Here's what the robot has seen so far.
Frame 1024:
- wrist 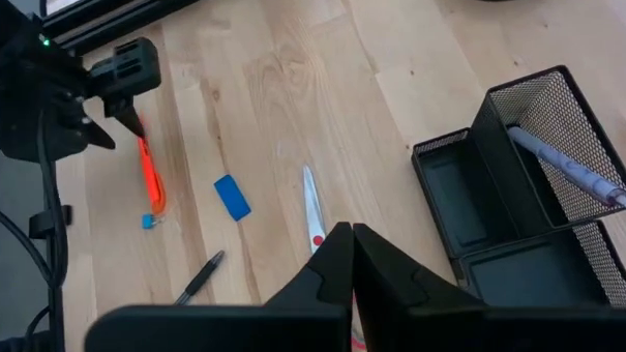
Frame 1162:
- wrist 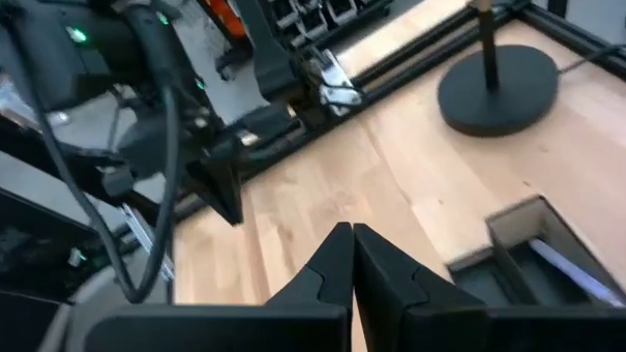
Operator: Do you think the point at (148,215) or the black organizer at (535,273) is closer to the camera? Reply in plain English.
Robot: The black organizer at (535,273) is in front.
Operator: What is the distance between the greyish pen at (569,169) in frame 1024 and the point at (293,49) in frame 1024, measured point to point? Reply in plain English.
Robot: Looks like 30.4 cm.
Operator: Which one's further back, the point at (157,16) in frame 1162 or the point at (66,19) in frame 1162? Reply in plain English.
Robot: My answer is the point at (157,16) in frame 1162.
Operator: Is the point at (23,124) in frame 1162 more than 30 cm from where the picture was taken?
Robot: Yes
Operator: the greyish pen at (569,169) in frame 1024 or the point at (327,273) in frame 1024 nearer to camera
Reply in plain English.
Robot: The point at (327,273) in frame 1024 sits closer.
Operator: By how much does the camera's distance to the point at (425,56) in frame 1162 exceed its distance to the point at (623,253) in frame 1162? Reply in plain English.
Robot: It's 24.2 cm deeper.
